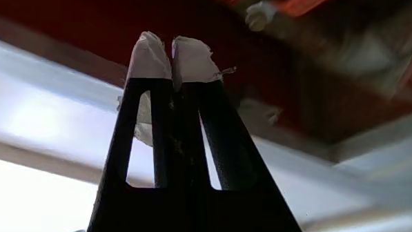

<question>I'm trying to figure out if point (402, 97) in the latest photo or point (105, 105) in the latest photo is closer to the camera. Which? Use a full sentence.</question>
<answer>Between point (402, 97) in the latest photo and point (105, 105) in the latest photo, the one that comes first in depth is point (105, 105) in the latest photo.</answer>
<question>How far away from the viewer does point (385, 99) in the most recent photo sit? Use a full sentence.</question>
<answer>From the lens, point (385, 99) in the most recent photo is about 420 mm away.</answer>
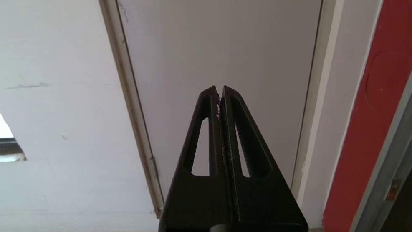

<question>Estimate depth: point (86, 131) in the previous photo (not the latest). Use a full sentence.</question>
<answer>The photo places point (86, 131) in the previous photo (not the latest) at a depth of 897 mm.</answer>
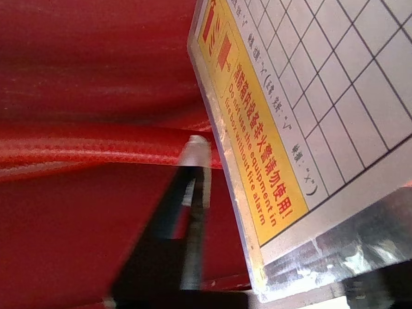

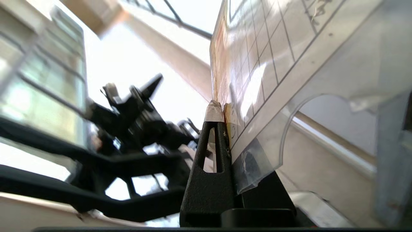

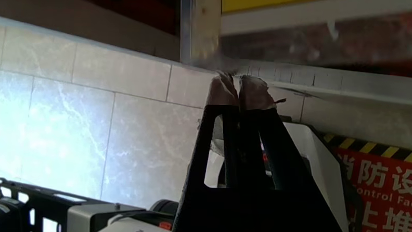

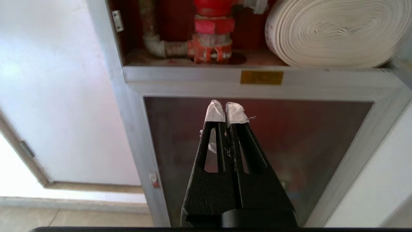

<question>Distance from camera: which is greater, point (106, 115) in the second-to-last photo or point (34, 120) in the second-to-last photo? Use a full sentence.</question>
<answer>Ranking point (106, 115) in the second-to-last photo and point (34, 120) in the second-to-last photo by depth, the farther comes out as point (34, 120) in the second-to-last photo.</answer>
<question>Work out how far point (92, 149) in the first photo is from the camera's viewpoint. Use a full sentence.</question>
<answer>Point (92, 149) in the first photo lies at roughly 970 mm from the camera.</answer>
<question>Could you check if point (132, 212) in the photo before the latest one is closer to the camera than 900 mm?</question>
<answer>Yep.</answer>
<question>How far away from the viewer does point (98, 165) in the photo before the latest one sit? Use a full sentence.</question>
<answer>The range from the camera to point (98, 165) in the photo before the latest one is 1821 mm.</answer>
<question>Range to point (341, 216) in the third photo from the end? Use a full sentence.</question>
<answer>Seen from the camera, point (341, 216) in the third photo from the end lies at a depth of 1109 mm.</answer>
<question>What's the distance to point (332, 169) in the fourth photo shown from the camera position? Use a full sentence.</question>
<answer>From where the picture was taken, point (332, 169) in the fourth photo shown is about 1259 mm away.</answer>
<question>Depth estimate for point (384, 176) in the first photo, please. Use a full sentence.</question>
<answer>In camera coordinates, point (384, 176) in the first photo has a depth of 453 mm.</answer>
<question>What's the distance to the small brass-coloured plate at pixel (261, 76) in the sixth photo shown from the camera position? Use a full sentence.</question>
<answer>The distance from the camera to the small brass-coloured plate at pixel (261, 76) in the sixth photo shown is 462 mm.</answer>
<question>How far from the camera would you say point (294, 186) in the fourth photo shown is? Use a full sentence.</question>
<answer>The depth at point (294, 186) in the fourth photo shown is 1342 mm.</answer>
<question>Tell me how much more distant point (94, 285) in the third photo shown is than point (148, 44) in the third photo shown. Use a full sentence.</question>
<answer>The front-to-back separation from point (148, 44) in the third photo shown back to point (94, 285) in the third photo shown is 27 mm.</answer>
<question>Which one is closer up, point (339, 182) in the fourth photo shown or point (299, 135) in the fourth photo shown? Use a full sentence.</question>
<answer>Checking point (339, 182) in the fourth photo shown against point (299, 135) in the fourth photo shown, the one with less depth is point (339, 182) in the fourth photo shown.</answer>
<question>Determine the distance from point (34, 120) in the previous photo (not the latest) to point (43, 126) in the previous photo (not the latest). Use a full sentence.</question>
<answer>Between point (34, 120) in the previous photo (not the latest) and point (43, 126) in the previous photo (not the latest), the distance is 95 mm.</answer>
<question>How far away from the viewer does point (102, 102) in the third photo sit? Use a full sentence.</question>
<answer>Point (102, 102) in the third photo appears at a camera distance of 196 mm.</answer>
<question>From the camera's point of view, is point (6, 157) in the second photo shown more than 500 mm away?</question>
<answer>Yep.</answer>
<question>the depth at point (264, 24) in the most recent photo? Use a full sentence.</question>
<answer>The depth at point (264, 24) in the most recent photo is 551 mm.</answer>
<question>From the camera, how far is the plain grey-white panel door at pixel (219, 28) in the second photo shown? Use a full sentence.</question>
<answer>The distance from the camera to the plain grey-white panel door at pixel (219, 28) in the second photo shown comes out to 724 mm.</answer>
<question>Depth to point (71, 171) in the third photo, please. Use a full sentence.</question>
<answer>Point (71, 171) in the third photo has a depth from the camera of 234 mm.</answer>
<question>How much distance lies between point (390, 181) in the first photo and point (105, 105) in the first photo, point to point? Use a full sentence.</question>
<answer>Going straight from point (390, 181) in the first photo to point (105, 105) in the first photo covers 296 mm.</answer>
